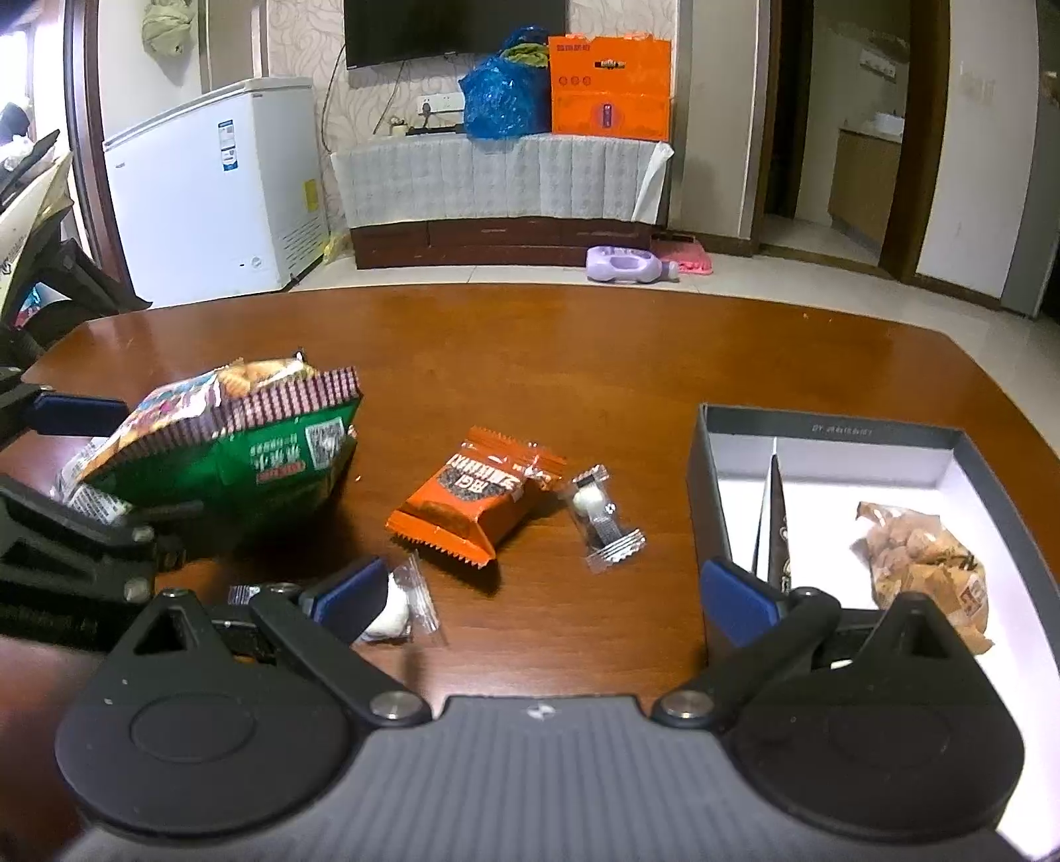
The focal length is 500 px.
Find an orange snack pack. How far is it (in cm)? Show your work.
Position in the image: (498, 477)
Edges: (442, 466), (515, 526)
Span in the image = √((515 − 442)² + (526 − 466)²) = 94 px
Real span ≈ 4.7 cm
Distance from the camera = focal length × real span ÷ span in the image = 500 × 4.7 ÷ 94 = 25.0 cm
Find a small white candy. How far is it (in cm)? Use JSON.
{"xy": [391, 630], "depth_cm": 19.2}
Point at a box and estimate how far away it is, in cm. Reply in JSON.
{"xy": [609, 82], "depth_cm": 142.3}
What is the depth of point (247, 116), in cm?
130.8
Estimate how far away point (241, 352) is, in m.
0.400
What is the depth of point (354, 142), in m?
2.000
